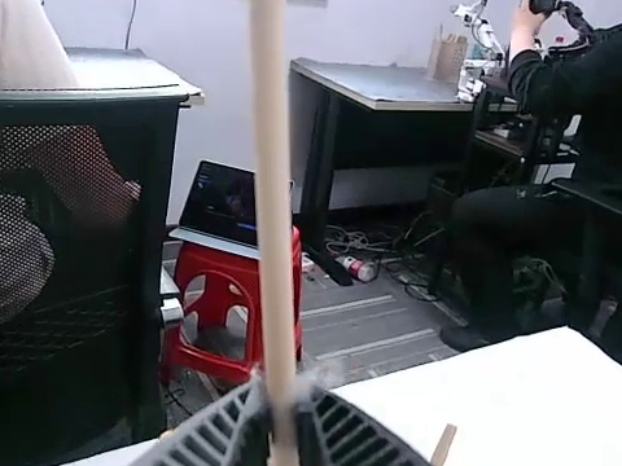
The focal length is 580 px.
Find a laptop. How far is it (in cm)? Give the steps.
Position in the image: (218, 220)
Edges: (214, 247), (235, 168)
Span in the image = √((235 − 214)² + (247 − 168)²) = 82 px
Actual span ≈ 20.0 cm
Depth = focal length × actual span ÷ span in the image = 580 × 20.0 ÷ 82 = 141.5 cm
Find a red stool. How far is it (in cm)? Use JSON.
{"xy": [232, 277], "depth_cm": 140.7}
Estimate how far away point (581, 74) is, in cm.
146.2
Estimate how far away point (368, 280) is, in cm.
221.7
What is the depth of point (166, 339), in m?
1.507
